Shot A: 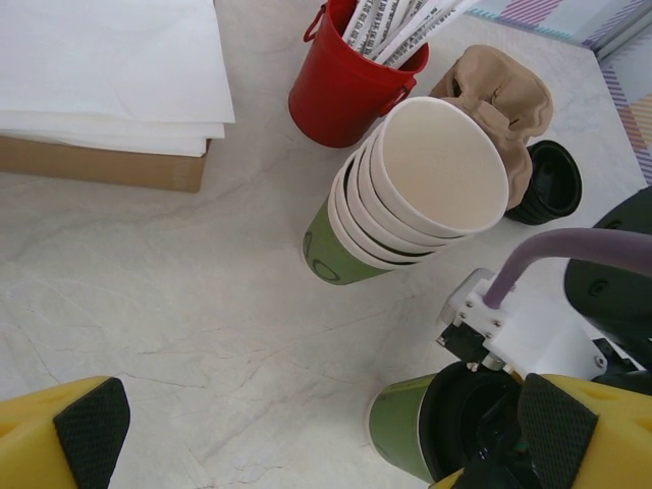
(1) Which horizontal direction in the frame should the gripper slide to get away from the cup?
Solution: left
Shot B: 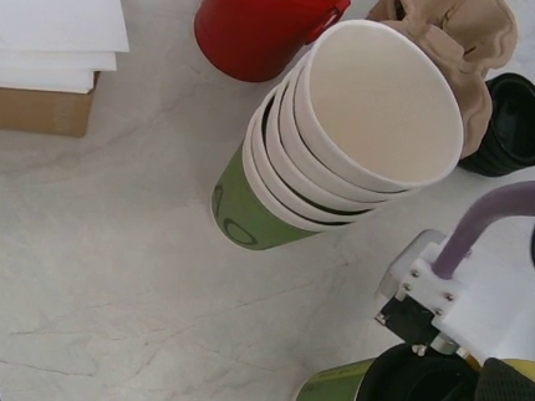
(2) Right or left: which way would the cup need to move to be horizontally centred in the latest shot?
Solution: left
